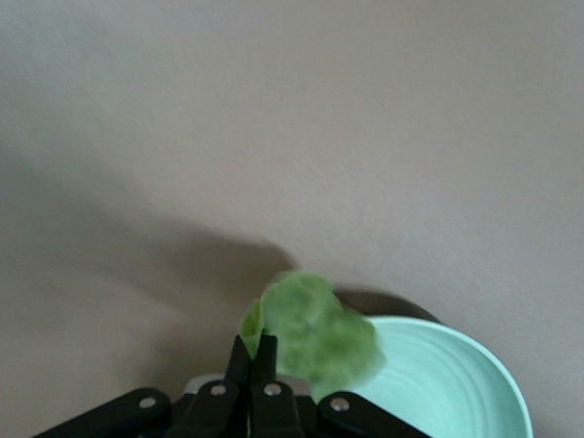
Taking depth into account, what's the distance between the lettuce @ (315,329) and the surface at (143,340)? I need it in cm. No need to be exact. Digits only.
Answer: 9
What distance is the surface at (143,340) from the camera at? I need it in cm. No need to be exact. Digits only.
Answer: 20
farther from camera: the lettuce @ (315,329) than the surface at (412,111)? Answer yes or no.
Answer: no
